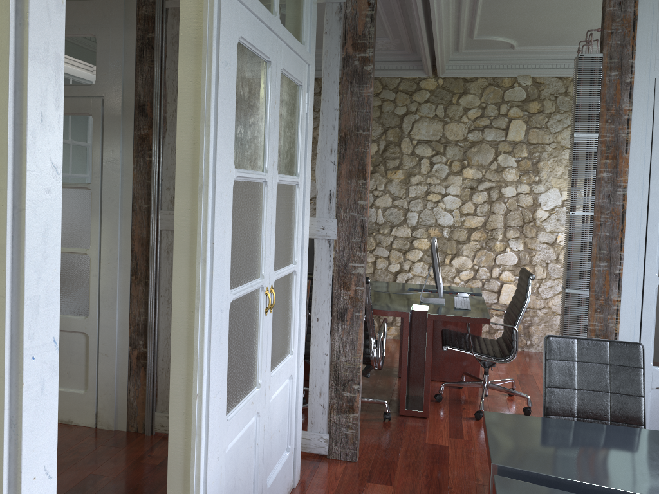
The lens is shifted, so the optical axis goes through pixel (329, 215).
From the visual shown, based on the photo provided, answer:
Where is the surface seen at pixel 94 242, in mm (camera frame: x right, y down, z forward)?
(-1469, 169, 3559)

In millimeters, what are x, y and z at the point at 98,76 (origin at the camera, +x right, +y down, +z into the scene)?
(-1428, -858, 3516)

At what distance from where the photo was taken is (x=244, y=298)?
7.08 ft

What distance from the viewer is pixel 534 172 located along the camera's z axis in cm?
575

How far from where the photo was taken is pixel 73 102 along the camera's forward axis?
11.7 ft

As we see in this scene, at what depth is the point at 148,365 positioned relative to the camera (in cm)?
350

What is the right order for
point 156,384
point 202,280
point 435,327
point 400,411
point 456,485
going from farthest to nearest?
point 435,327
point 400,411
point 156,384
point 456,485
point 202,280

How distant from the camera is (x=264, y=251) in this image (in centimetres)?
234

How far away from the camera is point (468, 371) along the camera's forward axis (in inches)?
185

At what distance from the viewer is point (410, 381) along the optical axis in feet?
14.0

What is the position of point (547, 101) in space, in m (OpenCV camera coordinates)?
(2.18, -1.13, 5.70)

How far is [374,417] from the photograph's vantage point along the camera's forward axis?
3935 mm

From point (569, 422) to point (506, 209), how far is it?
12.3 ft

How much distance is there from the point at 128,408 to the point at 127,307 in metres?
0.64

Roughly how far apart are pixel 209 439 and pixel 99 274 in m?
2.07

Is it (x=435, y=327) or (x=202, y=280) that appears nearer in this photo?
(x=202, y=280)

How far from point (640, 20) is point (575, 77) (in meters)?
0.39

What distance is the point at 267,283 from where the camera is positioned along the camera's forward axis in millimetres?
2377

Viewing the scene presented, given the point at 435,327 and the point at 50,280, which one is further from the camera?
the point at 435,327

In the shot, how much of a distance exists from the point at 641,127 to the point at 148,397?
3161mm

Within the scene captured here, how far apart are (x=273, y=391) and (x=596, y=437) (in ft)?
4.32

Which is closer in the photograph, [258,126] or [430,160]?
[258,126]

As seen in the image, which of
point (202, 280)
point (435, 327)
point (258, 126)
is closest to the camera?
point (202, 280)
